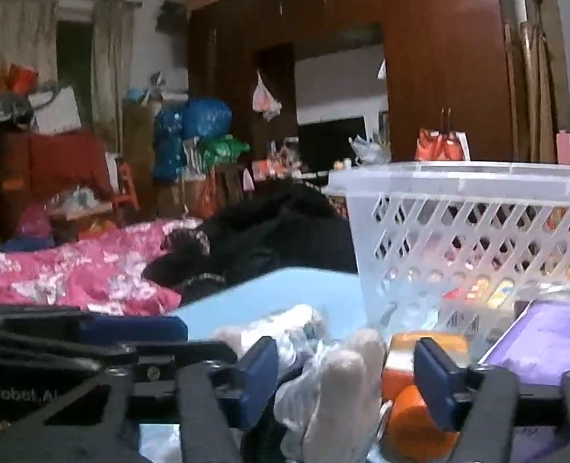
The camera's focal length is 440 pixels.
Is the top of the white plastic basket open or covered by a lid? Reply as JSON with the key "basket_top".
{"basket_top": "open"}
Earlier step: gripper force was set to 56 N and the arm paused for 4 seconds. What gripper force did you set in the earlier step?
I set the gripper force to 56 N.
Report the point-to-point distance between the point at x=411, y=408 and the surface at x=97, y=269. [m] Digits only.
1.43
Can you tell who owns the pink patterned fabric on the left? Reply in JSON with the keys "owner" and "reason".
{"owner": null, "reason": "I can't tell from the photo who owns it."}
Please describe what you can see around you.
My dark gripper fingers are in front of a light blue surface holding several small items, including something pale, something orange and something purple, next to a white lattice-sided basket. Behind it are a heap of black material and some pink patterned fabric. The cluttered room beyond has dark reddish-brown wooden furniture, blue and green bags, and curtains.
